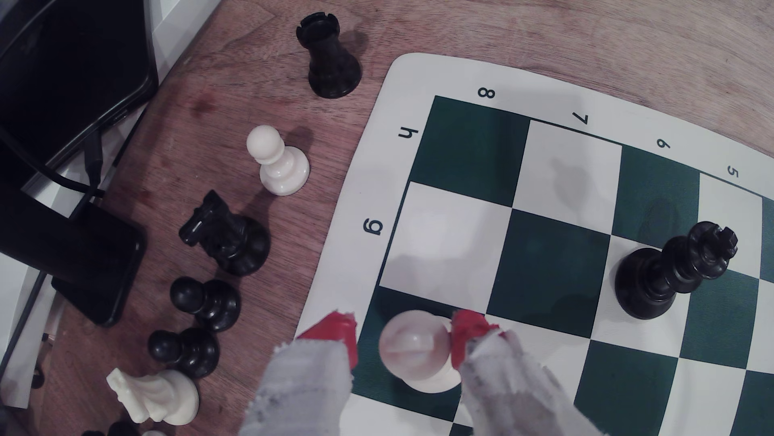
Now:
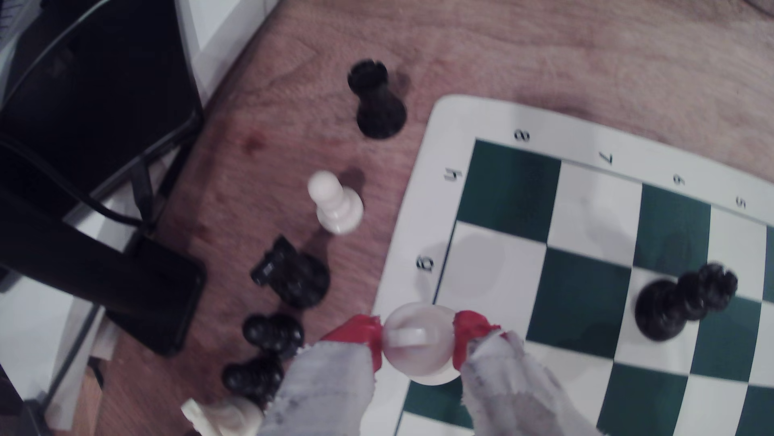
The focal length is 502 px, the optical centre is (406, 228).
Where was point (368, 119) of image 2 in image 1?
[319, 76]
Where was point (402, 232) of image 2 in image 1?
[350, 193]
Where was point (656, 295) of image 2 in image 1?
[639, 265]
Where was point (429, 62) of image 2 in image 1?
[389, 21]
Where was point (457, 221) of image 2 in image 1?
[411, 181]
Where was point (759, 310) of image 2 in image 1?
[757, 288]
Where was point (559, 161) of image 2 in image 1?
[527, 120]
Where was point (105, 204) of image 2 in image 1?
[60, 173]
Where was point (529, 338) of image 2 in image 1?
[491, 313]
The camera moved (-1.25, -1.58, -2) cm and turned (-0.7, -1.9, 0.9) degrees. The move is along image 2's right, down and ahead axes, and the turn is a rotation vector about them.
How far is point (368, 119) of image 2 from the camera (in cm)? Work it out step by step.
Same point in image 1: (319, 76)
Lens distortion: too large to triangulate
Depth by eye ~ 20.1 cm
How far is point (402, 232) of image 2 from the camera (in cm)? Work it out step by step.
Same point in image 1: (350, 193)
Lens distortion: small
With the camera's turn undone = (350, 193) rotated by (0.7, 1.9, -0.9) degrees = (366, 188)
Parallax in y = 188 - 232 = -44 px
Pixels from centre = 188 - 228 = -40 px
Depth = (focal length * move down - pixels from centre * move ahead) / parallax = (502 * (-1.58) - (-40) * (-2)) / (-44) = (-793.16 - 80) / (-44) = -873.16 / (-44) = 19.8 cm
